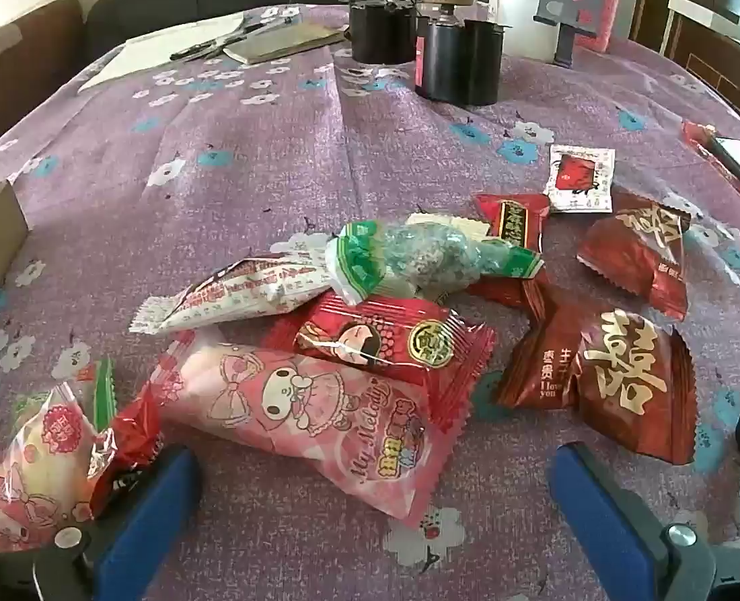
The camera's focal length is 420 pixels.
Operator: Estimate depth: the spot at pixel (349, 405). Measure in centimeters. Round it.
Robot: ~10 cm
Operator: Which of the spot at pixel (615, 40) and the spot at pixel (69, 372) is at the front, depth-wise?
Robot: the spot at pixel (69, 372)
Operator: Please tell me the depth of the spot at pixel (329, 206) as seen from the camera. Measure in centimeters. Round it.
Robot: ~18 cm
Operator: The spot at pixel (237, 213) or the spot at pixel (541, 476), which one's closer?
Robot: the spot at pixel (541, 476)
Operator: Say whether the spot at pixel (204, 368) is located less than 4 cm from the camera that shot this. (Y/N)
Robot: N
